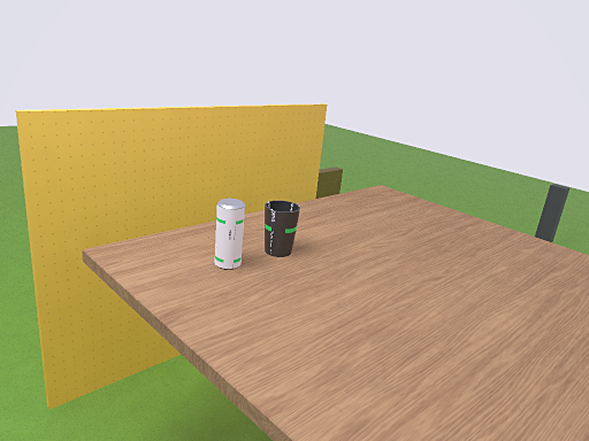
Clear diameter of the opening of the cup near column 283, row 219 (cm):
7.0 centimetres
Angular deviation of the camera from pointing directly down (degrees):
69 deg
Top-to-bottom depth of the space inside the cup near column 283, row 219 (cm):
10.0 centimetres
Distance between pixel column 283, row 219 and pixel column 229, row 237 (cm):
12.7 centimetres
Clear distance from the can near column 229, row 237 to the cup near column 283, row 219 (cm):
6.7 centimetres
